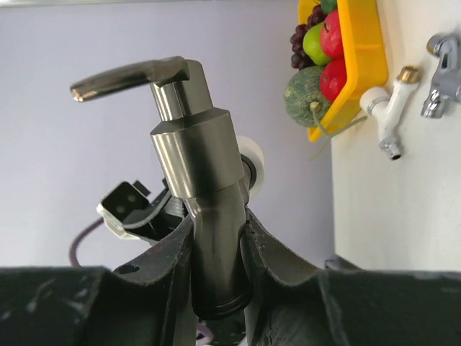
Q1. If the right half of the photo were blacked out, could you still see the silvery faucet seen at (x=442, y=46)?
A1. No.

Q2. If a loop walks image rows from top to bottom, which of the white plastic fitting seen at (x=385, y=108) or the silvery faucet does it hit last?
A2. The white plastic fitting.

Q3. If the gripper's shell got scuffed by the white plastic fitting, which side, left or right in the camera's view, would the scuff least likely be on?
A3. Left.

